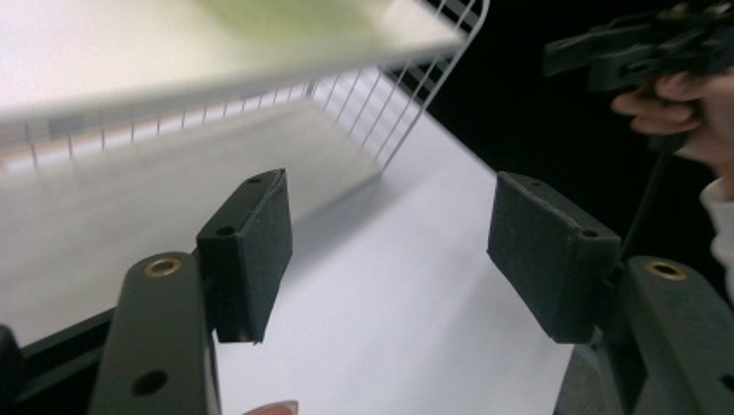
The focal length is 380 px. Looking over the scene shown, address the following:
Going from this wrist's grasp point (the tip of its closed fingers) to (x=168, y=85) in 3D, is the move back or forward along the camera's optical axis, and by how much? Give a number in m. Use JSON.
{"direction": "forward", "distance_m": 0.045}

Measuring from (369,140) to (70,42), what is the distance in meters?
0.417

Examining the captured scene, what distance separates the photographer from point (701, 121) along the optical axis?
11.89 inches

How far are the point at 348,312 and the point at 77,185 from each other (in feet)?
0.840

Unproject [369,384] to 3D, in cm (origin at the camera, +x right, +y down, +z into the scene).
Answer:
(0.2, 15.2, 32.2)

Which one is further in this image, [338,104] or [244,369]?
[338,104]

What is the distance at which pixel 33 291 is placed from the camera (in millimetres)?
251

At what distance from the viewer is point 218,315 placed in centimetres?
8.0

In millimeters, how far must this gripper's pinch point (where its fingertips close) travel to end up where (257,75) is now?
115

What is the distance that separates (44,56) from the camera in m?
0.133

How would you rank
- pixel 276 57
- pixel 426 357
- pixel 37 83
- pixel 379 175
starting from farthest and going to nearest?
pixel 379 175
pixel 426 357
pixel 276 57
pixel 37 83

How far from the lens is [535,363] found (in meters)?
0.413

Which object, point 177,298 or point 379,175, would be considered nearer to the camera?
point 177,298

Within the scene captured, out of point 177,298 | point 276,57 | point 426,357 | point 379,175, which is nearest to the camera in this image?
point 177,298

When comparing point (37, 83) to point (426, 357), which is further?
point (426, 357)

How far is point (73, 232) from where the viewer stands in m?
0.285

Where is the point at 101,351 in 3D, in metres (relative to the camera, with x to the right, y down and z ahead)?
(-0.046, 0.025, 0.064)

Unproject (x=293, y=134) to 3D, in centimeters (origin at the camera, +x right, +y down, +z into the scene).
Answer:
(-9.0, -9.0, 45.8)

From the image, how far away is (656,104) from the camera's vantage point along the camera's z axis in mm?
300

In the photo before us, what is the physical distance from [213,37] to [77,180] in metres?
0.217

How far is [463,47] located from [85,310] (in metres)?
0.379

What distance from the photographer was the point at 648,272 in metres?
0.069

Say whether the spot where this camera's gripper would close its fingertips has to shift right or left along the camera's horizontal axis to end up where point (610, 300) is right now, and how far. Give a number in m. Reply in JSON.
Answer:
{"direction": "right", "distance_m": 0.044}

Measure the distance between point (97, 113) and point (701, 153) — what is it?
428 millimetres

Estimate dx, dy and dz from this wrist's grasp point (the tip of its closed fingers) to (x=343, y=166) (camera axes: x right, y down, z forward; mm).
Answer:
(-34, -46, 354)

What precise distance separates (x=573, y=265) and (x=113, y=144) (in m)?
0.391

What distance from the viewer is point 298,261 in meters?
0.368
